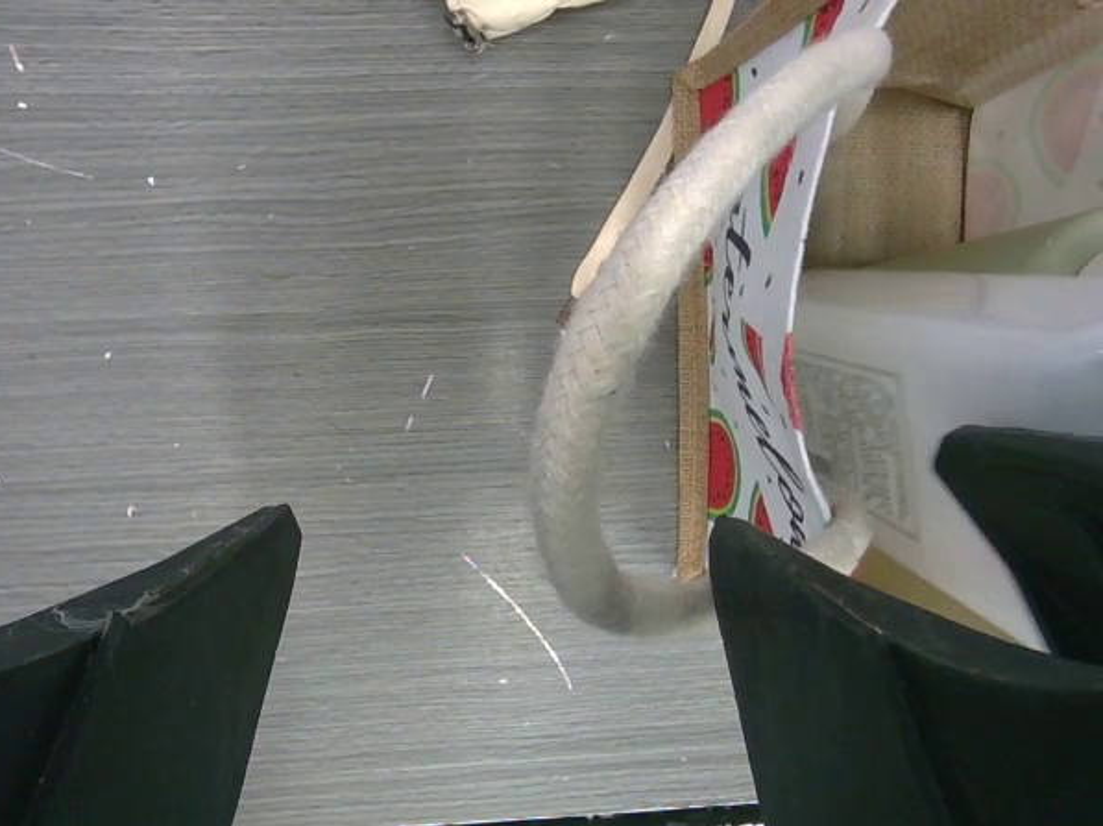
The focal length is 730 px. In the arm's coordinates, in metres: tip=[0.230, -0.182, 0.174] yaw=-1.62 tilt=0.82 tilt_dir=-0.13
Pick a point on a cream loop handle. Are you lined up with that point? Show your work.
Cream loop handle: at (612, 324)
Going straight down, the gripper lands at: (472, 460)
Error right in the image ≈ 0.010 m
Error up in the image ≈ 0.038 m
Image right, in the arm's axes = (cos(yaw), sin(yaw)) = (cos(-1.62), sin(-1.62)) = (-0.049, -0.999)
Image up, in the arm's axes = (-sin(yaw), cos(yaw)) = (0.999, -0.049)
Move = error right · image right + error up · image up = 0.010 · (-0.049, -0.999) + 0.038 · (0.999, -0.049) = (0.037, -0.012) m
Goal = tip + move = (0.230, -0.182) + (0.037, -0.012) = (0.267, -0.194) m
Length of the move = √(0.037² + (-0.012)²) = 0.039 m
Lined up (within 0.02 m)? 0.039 ≥ 0.02, so no
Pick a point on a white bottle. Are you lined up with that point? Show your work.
White bottle: at (908, 355)
Going straight down, the gripper lands at: (472, 460)
Error right in the image ≈ 0.099 m
Error up in the image ≈ 0.039 m
Image right, in the arm's axes = (cos(yaw), sin(yaw)) = (cos(-1.62), sin(-1.62)) = (-0.049, -0.999)
Image up, in the arm's axes = (-sin(yaw), cos(yaw)) = (0.999, -0.049)
Move = error right · image right + error up · image up = 0.099 · (-0.049, -0.999) + 0.039 · (0.999, -0.049) = (0.034, -0.101) m
Goal = tip + move = (0.230, -0.182) + (0.034, -0.101) = (0.264, -0.283) m
Length of the move = √(0.034² + (-0.101)²) = 0.107 m
Lined up (within 0.02 m)? 0.107 ≥ 0.02, so no
